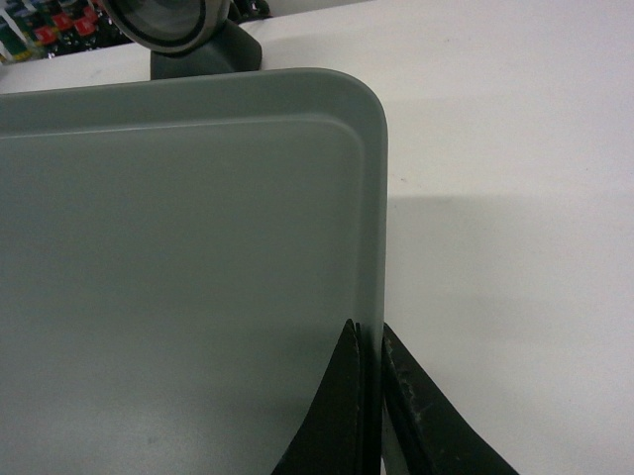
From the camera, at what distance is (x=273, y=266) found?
0.120 m

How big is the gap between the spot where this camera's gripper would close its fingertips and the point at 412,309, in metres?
0.098

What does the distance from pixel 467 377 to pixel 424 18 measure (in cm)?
34.3

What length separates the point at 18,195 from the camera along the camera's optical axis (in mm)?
166

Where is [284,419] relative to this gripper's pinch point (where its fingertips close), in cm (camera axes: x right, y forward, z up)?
(-1.9, -0.2, -2.1)

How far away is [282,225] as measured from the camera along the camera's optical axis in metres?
0.127

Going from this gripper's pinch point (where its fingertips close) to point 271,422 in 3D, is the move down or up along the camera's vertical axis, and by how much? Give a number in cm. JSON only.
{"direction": "down", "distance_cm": 2.2}

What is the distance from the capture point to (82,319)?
12.4 centimetres

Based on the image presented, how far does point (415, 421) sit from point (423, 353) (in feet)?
0.380

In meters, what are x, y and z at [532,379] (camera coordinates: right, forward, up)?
(0.086, 0.162, -0.056)

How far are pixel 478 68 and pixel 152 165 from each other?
263 millimetres

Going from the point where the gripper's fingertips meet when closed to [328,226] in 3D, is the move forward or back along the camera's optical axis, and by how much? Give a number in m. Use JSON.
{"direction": "forward", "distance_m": 0.026}

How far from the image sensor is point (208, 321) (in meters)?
0.113

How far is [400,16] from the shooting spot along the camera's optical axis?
386 millimetres

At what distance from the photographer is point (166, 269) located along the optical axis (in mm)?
123

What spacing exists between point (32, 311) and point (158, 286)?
0.163 feet

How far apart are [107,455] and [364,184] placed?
4.33 inches

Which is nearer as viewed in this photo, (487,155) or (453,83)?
(487,155)

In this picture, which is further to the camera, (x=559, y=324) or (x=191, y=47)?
(x=191, y=47)

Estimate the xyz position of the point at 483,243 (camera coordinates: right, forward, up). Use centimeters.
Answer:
(8.4, 20.7, 0.0)

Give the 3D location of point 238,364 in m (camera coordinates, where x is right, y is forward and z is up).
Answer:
(-0.023, 0.106, -0.032)

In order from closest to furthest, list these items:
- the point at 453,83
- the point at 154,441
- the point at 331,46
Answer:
the point at 154,441, the point at 453,83, the point at 331,46

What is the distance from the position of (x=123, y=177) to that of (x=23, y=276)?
1.97 inches

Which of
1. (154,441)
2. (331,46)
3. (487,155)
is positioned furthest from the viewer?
(331,46)

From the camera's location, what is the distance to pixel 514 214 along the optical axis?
215 millimetres

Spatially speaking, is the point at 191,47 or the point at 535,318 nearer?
the point at 535,318

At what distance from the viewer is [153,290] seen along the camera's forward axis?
120 millimetres
